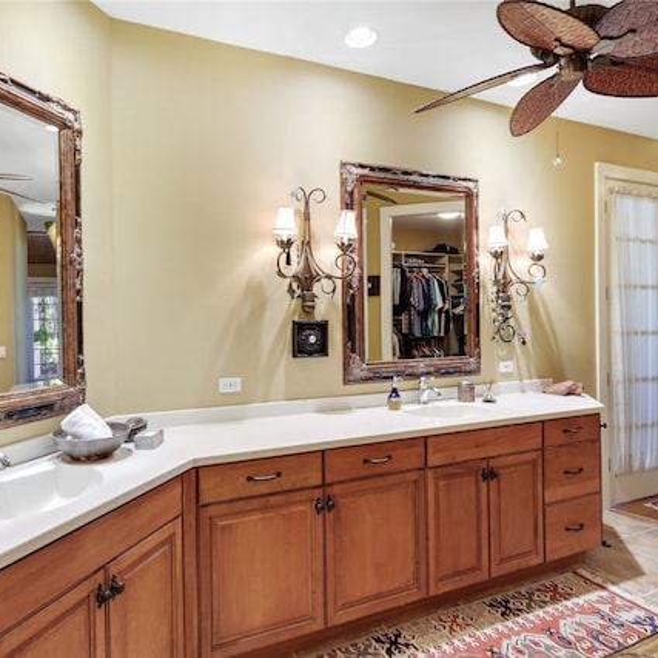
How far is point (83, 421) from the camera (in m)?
1.75
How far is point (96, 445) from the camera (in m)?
1.73
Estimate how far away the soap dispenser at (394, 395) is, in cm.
263.9
